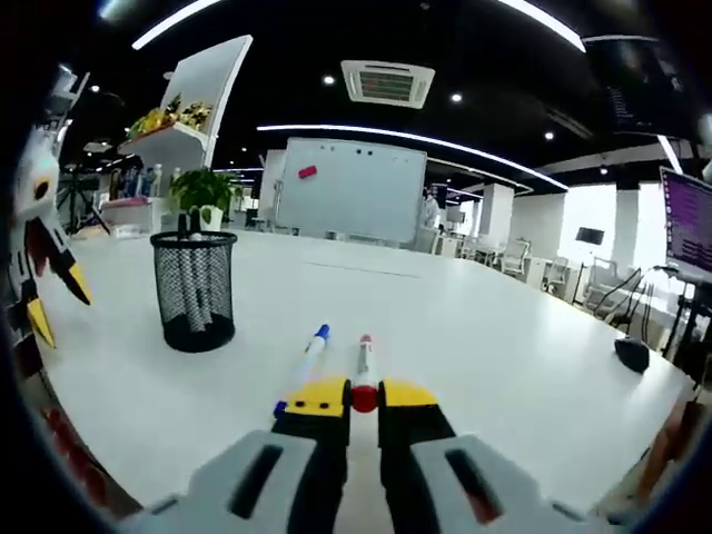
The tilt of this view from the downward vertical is 78°.
